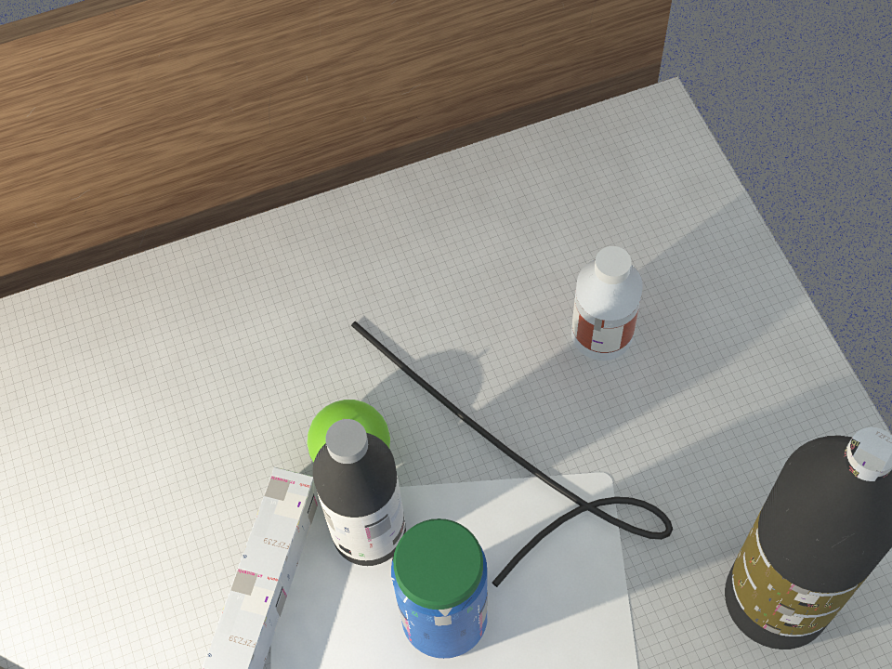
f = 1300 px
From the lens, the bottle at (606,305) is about forty-four inches away.
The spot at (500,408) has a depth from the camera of forty-six inches.
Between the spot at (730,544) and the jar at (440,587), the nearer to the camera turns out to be the jar at (440,587).
